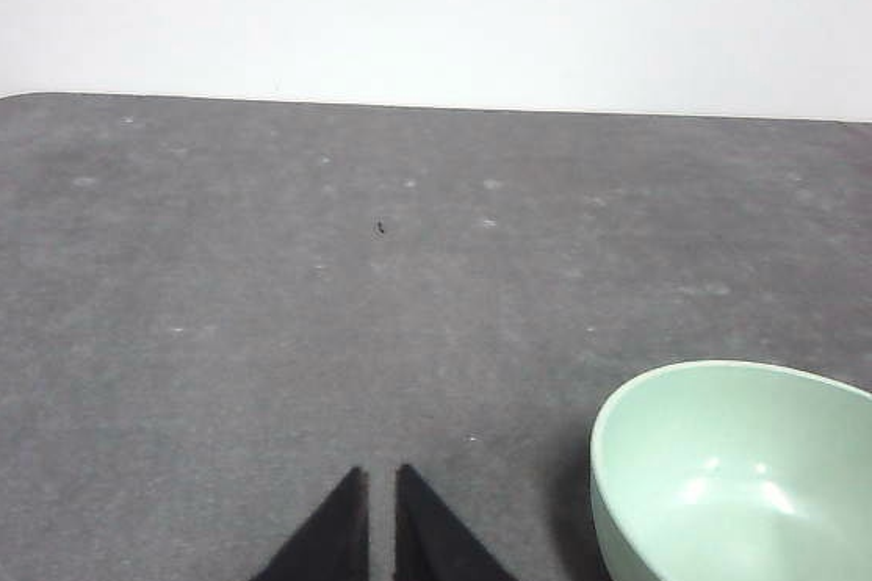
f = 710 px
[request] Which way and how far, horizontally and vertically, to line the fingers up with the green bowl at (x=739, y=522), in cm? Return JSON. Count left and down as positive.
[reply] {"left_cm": -13.4, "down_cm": 9.7}
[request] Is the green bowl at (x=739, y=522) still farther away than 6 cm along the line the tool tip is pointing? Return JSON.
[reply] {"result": true}
